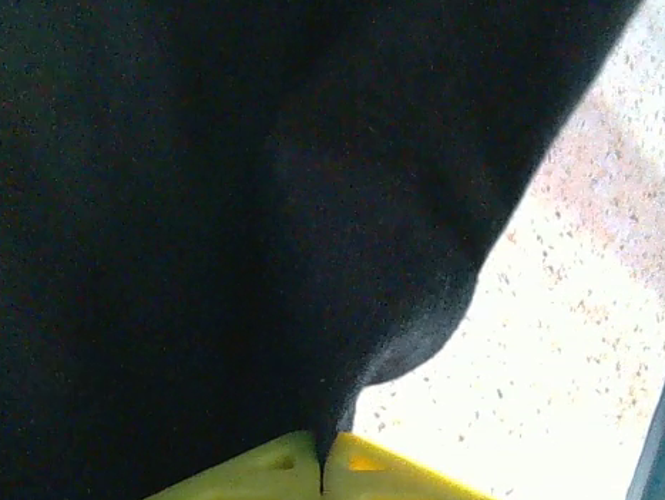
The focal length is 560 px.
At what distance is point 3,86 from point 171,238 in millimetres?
48

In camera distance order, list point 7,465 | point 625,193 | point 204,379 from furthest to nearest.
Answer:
point 625,193 → point 204,379 → point 7,465

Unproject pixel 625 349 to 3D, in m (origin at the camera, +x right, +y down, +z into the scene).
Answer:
(0.124, 0.042, 0.236)

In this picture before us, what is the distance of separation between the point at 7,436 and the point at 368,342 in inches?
2.96

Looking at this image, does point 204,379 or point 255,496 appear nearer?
point 255,496

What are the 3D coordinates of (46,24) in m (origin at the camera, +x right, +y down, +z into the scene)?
(-0.065, -0.051, 0.124)

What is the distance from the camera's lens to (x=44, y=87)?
0.122m

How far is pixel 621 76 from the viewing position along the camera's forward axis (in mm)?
281

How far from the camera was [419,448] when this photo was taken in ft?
0.540

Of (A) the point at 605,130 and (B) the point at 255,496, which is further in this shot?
(A) the point at 605,130

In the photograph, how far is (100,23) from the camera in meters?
0.131

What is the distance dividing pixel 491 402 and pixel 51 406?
0.135 meters

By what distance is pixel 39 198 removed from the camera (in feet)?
0.386

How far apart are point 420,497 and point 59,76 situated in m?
0.115

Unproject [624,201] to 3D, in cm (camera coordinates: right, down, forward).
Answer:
(13.4, -2.2, 25.9)

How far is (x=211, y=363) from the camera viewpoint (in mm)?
127

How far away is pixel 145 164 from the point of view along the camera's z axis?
130 mm

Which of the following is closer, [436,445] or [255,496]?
[255,496]

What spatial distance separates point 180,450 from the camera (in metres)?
0.121

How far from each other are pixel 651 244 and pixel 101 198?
9.75 inches

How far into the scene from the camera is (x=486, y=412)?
18.3 centimetres

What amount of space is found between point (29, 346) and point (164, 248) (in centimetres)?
3.5

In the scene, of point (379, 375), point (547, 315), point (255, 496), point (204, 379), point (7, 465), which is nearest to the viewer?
point (255, 496)
